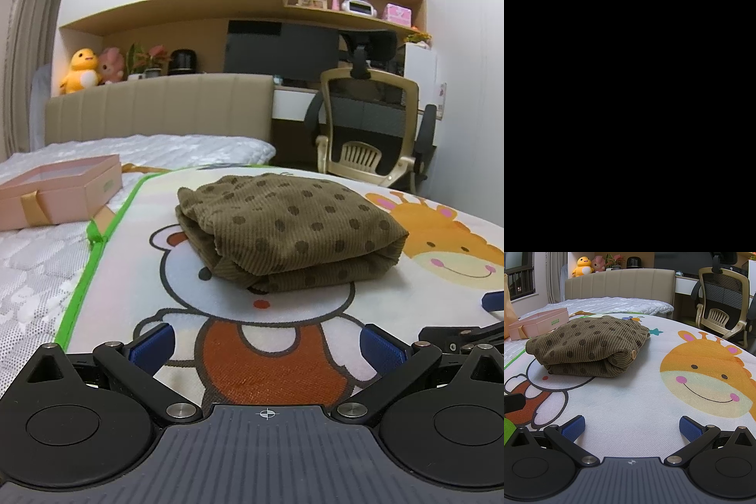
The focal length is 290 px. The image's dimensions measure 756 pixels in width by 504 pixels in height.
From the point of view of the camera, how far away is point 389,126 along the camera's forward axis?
1.177 metres

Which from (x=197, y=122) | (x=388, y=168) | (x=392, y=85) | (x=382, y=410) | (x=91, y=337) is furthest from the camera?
(x=197, y=122)

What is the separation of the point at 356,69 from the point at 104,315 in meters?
1.132

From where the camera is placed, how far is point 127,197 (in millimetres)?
430

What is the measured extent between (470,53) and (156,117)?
152.7 centimetres

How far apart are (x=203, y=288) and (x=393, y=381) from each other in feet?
0.574

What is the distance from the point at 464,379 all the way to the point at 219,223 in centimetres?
16.3

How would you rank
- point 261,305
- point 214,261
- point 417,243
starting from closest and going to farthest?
point 261,305
point 214,261
point 417,243

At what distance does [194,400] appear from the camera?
136 mm

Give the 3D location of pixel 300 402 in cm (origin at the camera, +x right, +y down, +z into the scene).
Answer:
(2.5, 7.9, 13.7)

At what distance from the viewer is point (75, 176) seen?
31.3 cm

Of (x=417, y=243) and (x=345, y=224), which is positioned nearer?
(x=345, y=224)

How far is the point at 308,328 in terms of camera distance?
19.1 cm

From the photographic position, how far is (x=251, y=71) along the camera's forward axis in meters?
1.421

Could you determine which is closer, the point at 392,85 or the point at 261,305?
the point at 261,305

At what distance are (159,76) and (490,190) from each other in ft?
5.620

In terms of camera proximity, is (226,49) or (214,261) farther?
(226,49)

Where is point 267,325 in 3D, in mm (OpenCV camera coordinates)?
(10, 50, 191)

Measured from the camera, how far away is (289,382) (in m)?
0.150

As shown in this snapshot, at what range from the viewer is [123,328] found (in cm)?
17.8

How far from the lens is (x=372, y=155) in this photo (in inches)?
42.31

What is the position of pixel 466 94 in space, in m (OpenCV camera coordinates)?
(0.946, -0.716, 0.887)

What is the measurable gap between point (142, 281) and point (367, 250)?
184mm
